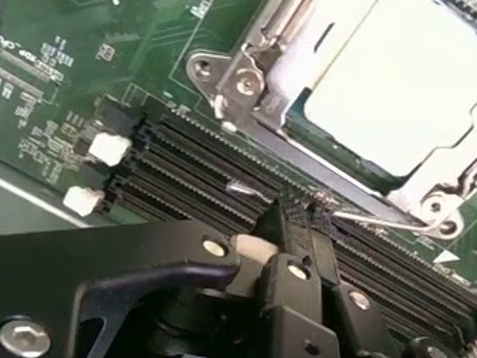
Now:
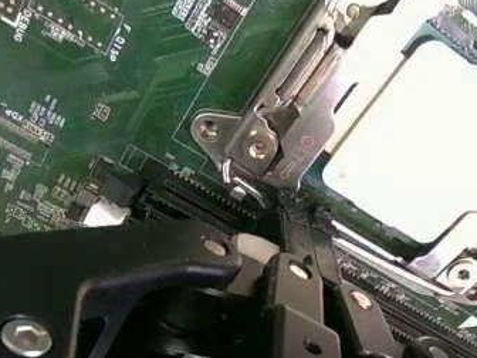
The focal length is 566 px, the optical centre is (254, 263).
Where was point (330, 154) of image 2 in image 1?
[310, 90]
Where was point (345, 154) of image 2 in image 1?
[324, 89]
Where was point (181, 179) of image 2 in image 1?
[177, 116]
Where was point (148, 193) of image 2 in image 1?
[147, 125]
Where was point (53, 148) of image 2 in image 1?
[62, 86]
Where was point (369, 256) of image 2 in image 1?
[350, 190]
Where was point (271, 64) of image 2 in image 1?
[258, 7]
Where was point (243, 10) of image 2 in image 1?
out of view
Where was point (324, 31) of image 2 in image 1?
out of view
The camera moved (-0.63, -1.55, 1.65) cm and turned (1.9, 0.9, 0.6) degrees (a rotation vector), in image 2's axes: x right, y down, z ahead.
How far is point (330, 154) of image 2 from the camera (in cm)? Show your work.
In image 1: (310, 90)
Lens distortion: small
Without the rotation = (310, 90) rotated by (-1.9, -0.9, -0.6) degrees = (299, 110)
Shift in y = 110 - 154 = -44 px
Pixels from centre = 110 - 263 = -153 px
Depth = (focal length · move down - pixels from centre · move ahead) / shift = (566 · (-1.55) - (-153) · 1.65) / (-44) = (-877.3 - (-252.45)) / (-44) = -624.85 / (-44) = 14.2 cm
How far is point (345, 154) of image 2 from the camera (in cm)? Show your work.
In image 1: (324, 89)
Lens distortion: small
Without the rotation = (324, 89) rotated by (-1.9, -0.9, -0.6) degrees = (313, 109)
Shift in y = 109 - 154 = -45 px
Pixels from centre = 109 - 263 = -154 px
Depth = (focal length · move down - pixels from centre · move ahead) / shift = (566 · (-1.55) - (-154) · 1.65) / (-45) = (-877.3 - (-254.1)) / (-45) = -623.2 / (-45) = 13.8 cm
